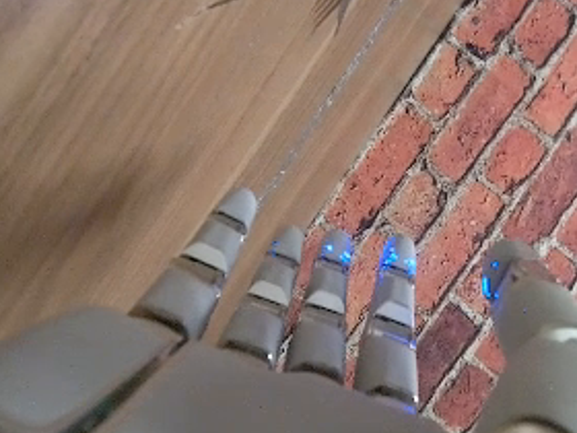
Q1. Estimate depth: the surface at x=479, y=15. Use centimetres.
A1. Around 63.7 cm.

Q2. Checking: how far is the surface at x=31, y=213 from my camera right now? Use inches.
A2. The depth is 6.8 in.

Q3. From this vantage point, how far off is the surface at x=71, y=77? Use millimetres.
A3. Its depth is about 153 mm.

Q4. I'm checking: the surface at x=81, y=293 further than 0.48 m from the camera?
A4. Nope

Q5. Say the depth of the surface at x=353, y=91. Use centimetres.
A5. Roughly 43.2 cm.

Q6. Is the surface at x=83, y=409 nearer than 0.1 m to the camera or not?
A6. Yep

